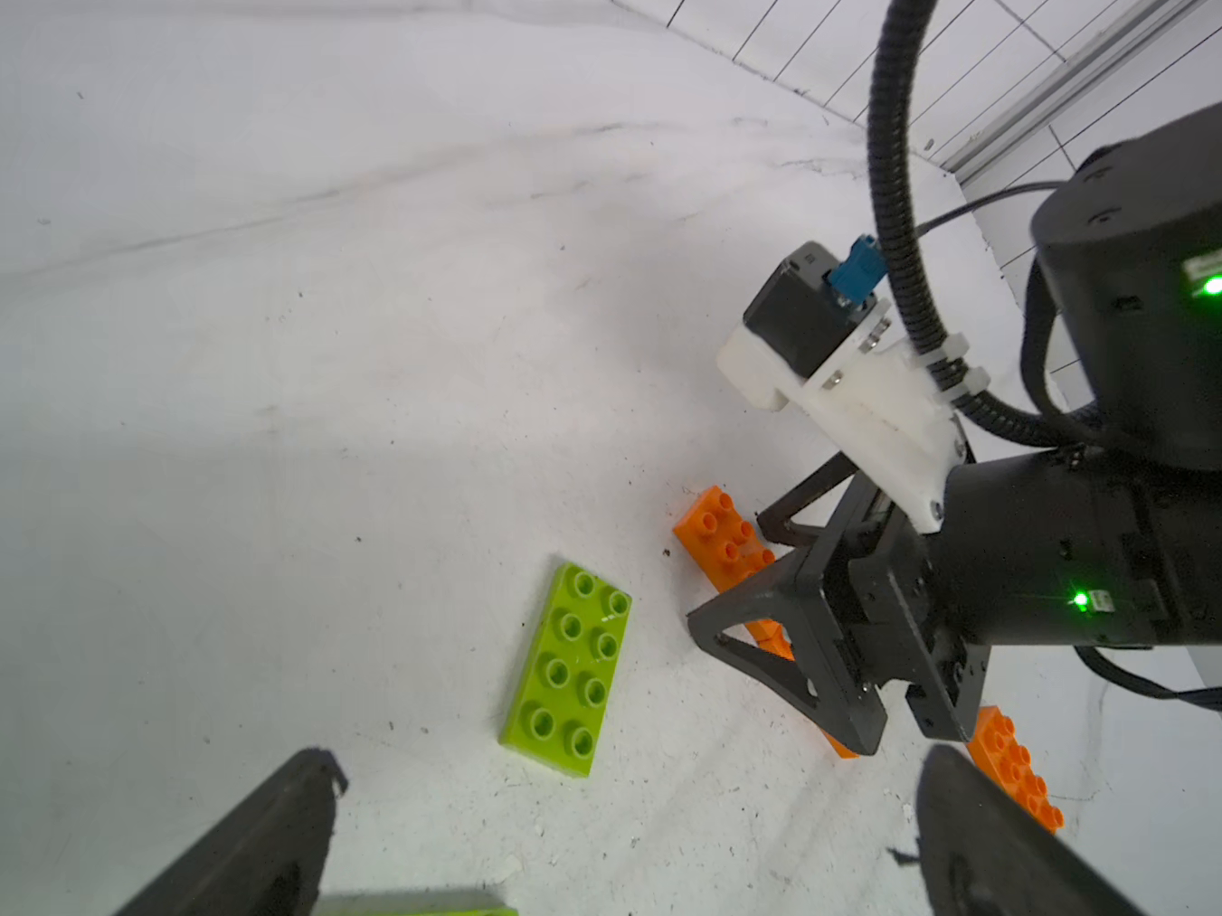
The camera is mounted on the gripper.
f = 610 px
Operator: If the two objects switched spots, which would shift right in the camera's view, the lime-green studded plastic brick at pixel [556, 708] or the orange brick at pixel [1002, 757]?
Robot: the lime-green studded plastic brick
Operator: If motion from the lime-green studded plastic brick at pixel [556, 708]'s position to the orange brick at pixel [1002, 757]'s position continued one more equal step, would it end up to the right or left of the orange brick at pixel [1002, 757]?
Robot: right
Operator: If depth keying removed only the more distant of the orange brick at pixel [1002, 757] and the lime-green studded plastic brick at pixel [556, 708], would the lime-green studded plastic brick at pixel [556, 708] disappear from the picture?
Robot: no
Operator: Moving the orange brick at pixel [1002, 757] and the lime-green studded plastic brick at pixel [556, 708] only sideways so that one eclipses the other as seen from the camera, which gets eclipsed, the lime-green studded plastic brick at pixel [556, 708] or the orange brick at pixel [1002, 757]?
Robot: the orange brick
